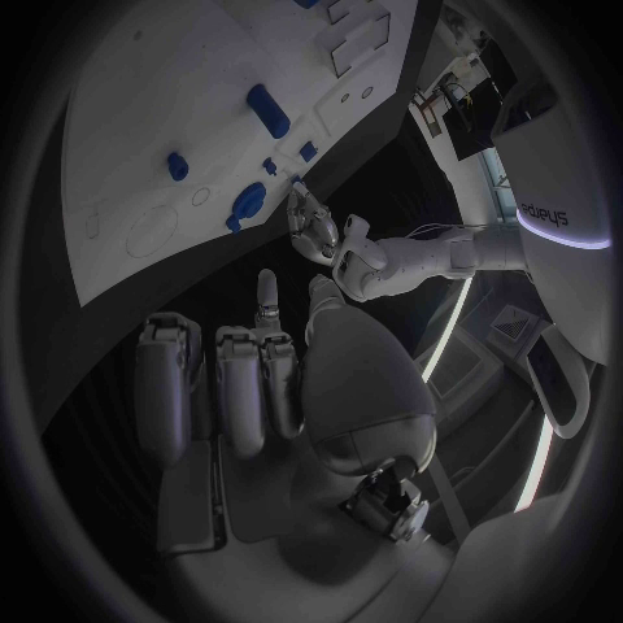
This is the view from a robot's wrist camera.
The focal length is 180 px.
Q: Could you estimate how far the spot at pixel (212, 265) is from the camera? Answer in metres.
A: Close to 0.366 m.
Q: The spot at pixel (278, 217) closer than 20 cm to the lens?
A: No.
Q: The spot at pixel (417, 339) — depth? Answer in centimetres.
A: 117.1 cm.
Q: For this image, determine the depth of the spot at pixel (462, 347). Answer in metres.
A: Somewhere near 1.767 m.
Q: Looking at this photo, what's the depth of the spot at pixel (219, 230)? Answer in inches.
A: I'd estimate 10.4 in.
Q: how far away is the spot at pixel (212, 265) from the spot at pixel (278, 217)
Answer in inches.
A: I get 8.6 in.
